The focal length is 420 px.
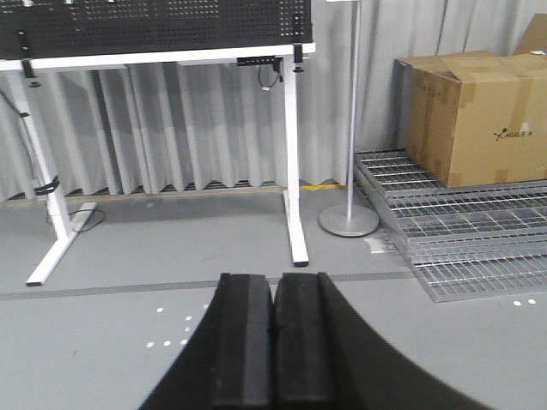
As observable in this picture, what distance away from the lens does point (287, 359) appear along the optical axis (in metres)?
0.090

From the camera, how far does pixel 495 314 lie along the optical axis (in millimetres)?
1438

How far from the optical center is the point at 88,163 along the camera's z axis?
2302mm

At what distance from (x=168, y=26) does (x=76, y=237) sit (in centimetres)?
114.3

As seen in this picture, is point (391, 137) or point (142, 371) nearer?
point (142, 371)

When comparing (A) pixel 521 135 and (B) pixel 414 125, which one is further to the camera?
(B) pixel 414 125

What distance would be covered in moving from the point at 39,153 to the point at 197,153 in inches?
29.72

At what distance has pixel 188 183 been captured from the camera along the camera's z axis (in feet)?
7.820

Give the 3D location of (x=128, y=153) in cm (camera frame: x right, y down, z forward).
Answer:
(-76.9, -27.6, 225.5)

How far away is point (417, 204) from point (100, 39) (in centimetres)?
137.7

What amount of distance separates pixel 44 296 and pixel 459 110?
175.2 centimetres

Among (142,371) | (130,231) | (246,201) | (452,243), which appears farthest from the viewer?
(246,201)

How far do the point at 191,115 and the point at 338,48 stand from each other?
0.808 metres

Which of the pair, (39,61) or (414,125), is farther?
(414,125)

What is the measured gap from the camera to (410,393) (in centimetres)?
7.2

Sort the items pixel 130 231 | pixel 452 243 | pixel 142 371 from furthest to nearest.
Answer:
1. pixel 130 231
2. pixel 452 243
3. pixel 142 371

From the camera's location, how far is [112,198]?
2340mm

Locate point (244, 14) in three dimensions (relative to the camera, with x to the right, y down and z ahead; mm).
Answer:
(-93, -612, 1347)

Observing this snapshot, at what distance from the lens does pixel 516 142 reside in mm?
1750

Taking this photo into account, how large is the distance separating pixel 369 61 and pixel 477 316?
1.396 metres

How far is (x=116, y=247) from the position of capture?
6.294 feet

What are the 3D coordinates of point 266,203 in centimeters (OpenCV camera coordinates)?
(-3.6, -0.7, 223.2)

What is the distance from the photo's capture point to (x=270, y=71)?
6.876 feet
